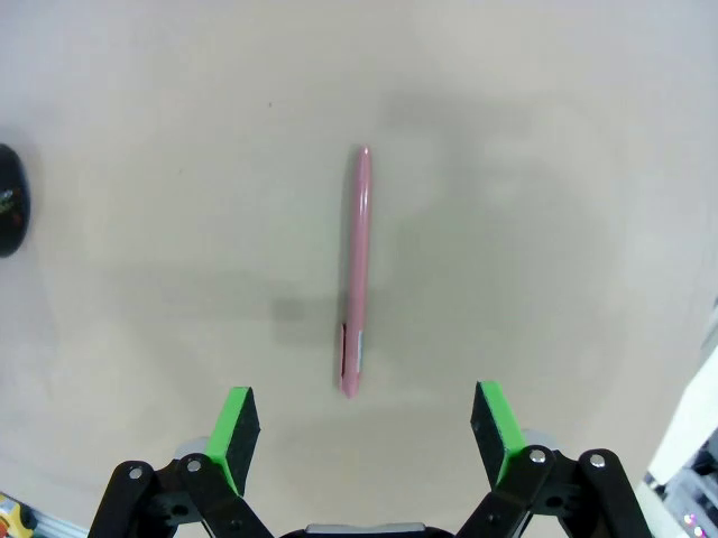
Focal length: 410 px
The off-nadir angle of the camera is 15 deg.
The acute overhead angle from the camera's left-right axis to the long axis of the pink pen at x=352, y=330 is 86 deg.
